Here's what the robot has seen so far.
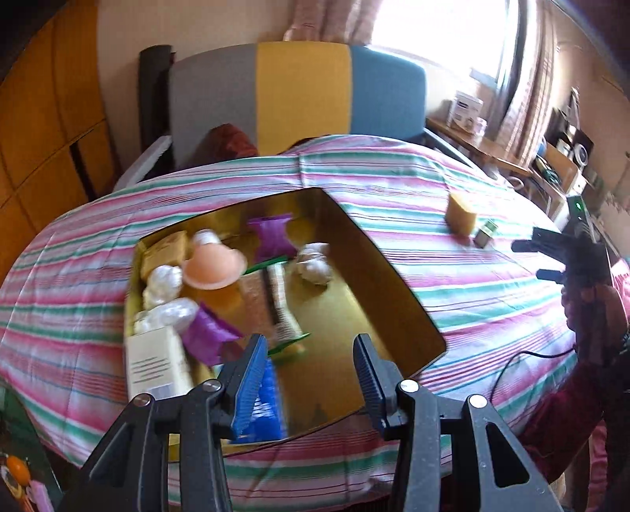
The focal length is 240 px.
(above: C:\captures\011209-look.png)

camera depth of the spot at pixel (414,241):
35.3cm
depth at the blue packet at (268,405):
16.9cm
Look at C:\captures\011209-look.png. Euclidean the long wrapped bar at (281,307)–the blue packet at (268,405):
8.9cm
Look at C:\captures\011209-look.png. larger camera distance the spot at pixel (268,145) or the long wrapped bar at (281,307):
The spot at pixel (268,145)
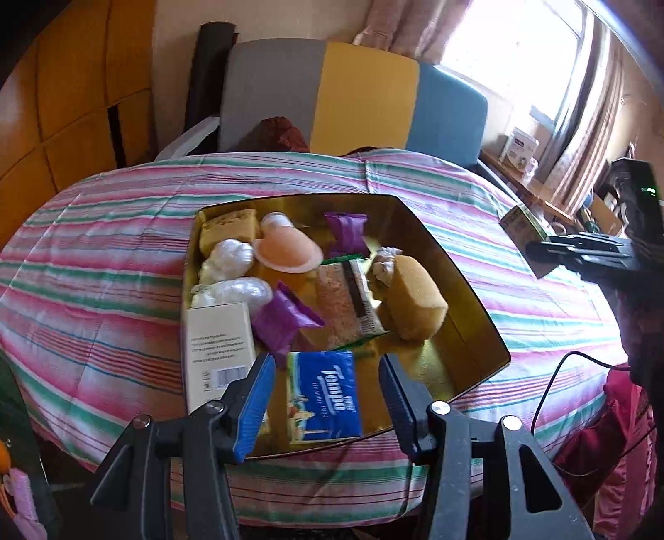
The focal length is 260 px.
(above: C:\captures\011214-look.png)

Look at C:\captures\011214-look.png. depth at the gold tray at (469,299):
24.2cm
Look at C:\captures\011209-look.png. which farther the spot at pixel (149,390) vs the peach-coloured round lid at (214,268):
The peach-coloured round lid at (214,268)
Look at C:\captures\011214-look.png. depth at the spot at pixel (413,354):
24.7cm
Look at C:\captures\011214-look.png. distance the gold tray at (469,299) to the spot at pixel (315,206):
22.4cm
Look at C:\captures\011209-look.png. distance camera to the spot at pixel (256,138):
85.0cm
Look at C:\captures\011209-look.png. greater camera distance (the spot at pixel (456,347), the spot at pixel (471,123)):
The spot at pixel (471,123)
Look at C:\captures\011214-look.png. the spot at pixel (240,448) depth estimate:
6.5cm
